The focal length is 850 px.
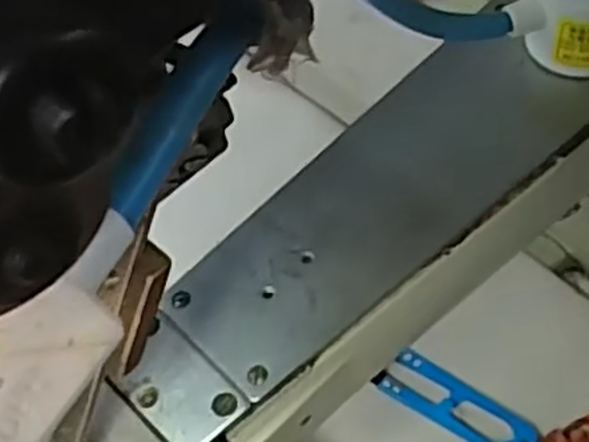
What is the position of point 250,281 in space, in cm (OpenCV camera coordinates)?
(-1.2, 1.7, 24.5)

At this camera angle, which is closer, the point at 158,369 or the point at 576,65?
the point at 158,369

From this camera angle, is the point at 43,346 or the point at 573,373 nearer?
the point at 43,346

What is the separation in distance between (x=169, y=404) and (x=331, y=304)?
5.0cm

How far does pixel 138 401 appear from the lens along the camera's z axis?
230 mm

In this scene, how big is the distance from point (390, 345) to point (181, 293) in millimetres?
63

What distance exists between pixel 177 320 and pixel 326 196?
5.6cm

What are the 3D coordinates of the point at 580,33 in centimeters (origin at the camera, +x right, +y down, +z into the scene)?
(8.7, -5.7, 25.1)

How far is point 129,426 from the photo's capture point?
22.5cm

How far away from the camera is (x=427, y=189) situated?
0.251 metres

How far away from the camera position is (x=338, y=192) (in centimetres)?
25.6

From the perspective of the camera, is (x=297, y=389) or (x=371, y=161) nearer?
(x=297, y=389)

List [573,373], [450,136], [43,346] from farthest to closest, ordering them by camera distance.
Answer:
[573,373] → [450,136] → [43,346]

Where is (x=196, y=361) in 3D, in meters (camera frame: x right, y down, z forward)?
(-0.026, 0.038, 0.233)

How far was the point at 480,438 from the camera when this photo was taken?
13.42 inches

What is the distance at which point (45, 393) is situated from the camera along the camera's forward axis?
0.114m

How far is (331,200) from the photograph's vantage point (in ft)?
0.836

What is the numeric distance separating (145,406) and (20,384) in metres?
0.120

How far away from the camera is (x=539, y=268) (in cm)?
38.1

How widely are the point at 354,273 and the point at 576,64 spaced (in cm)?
9.9

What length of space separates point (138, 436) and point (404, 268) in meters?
0.083

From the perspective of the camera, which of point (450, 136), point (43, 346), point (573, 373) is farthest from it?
point (573, 373)

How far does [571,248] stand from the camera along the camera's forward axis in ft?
1.283
